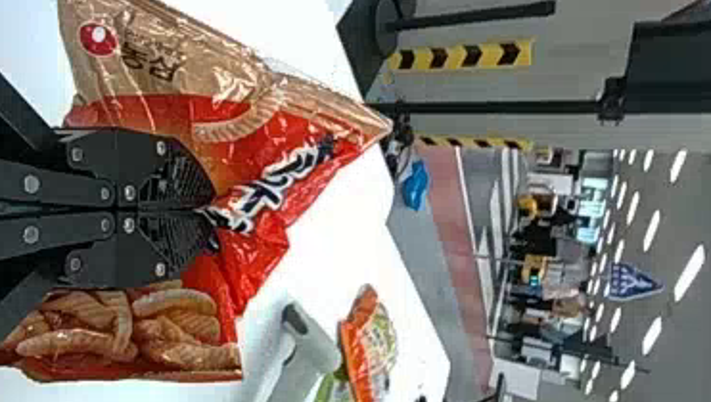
Q1. between pixel (470, 117) and pixel (524, 320) which is further from camera
A1. pixel (524, 320)

Q2. between pixel (600, 322) and pixel (508, 52) which is further from camera
A2. pixel (600, 322)

Q3. How far apart, point to point, are pixel (470, 117) and pixel (418, 92)?
A3. 0.38 m

Q4. distance from camera to pixel (418, 92)?
A4. 2.49 m

Q5. Estimate how far from the lens pixel (412, 41) is.
A5. 2.51 m

Q6. I want to know how far pixel (470, 123) is from the camera.
A6. 2.65 m

